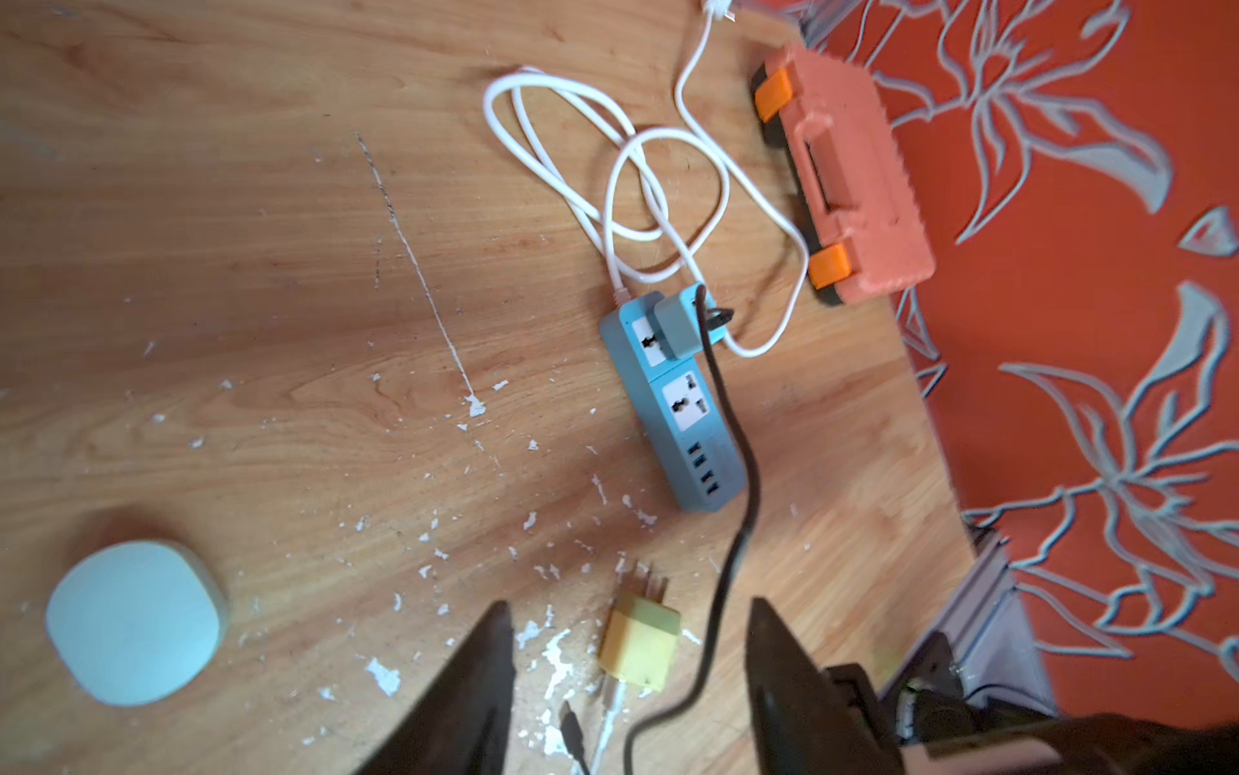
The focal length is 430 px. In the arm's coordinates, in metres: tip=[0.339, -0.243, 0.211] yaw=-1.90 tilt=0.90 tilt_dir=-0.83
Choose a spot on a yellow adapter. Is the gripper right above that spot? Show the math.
Yellow adapter: pixel (639, 644)
Going straight down, the gripper lands at: (455, 552)
Gap right in the picture ~ 0.110 m
Gap up in the picture ~ -0.053 m
Picture right, in the arm's axes = (cos(yaw), sin(yaw)) = (cos(-1.90), sin(-1.90)) = (-0.323, -0.946)
Picture up, in the arm's axes = (-sin(yaw), cos(yaw)) = (0.946, -0.323)
Move = gap right * picture right + gap up * picture up = 0.110 * (-0.323, -0.946) + (-0.053) * (0.946, -0.323) = (-0.086, -0.087) m
New position = tip + move = (0.339, -0.243) + (-0.086, -0.087) = (0.253, -0.330) m
Distance to move = sqrt((-0.086)**2 + (-0.087)**2) = 0.122 m
Lined up (within 0.02 m)? 0.122 >= 0.02, so no
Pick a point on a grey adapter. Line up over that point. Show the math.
Grey adapter: pixel (677, 321)
Going straight down, the gripper lands at: (455, 552)
Gap right in the picture ~ 0.115 m
Gap up in the picture ~ 0.137 m
Picture right, in the arm's axes = (cos(yaw), sin(yaw)) = (cos(-1.90), sin(-1.90)) = (-0.323, -0.946)
Picture up, in the arm's axes = (-sin(yaw), cos(yaw)) = (0.946, -0.323)
Move = gap right * picture right + gap up * picture up = 0.115 * (-0.323, -0.946) + 0.137 * (0.946, -0.323) = (0.092, -0.153) m
New position = tip + move = (0.339, -0.243) + (0.092, -0.153) = (0.431, -0.396) m
Distance to move = sqrt(0.092**2 + (-0.153)**2) = 0.179 m
Lined up to begin with (within 0.02 m)? 0.179 >= 0.02, so no
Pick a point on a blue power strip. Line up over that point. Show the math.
Blue power strip: pixel (677, 410)
Going straight down, the gripper lands at: (455, 552)
Gap right in the picture ~ 0.141 m
Gap up in the picture ~ 0.089 m
Picture right, in the arm's axes = (cos(yaw), sin(yaw)) = (cos(-1.90), sin(-1.90)) = (-0.323, -0.946)
Picture up, in the arm's axes = (-sin(yaw), cos(yaw)) = (0.946, -0.323)
Move = gap right * picture right + gap up * picture up = 0.141 * (-0.323, -0.946) + 0.089 * (0.946, -0.323) = (0.039, -0.162) m
New position = tip + move = (0.339, -0.243) + (0.039, -0.162) = (0.378, -0.405) m
Distance to move = sqrt(0.039**2 + (-0.162)**2) = 0.167 m
Lined up to begin with (within 0.02 m)? 0.167 >= 0.02, so no
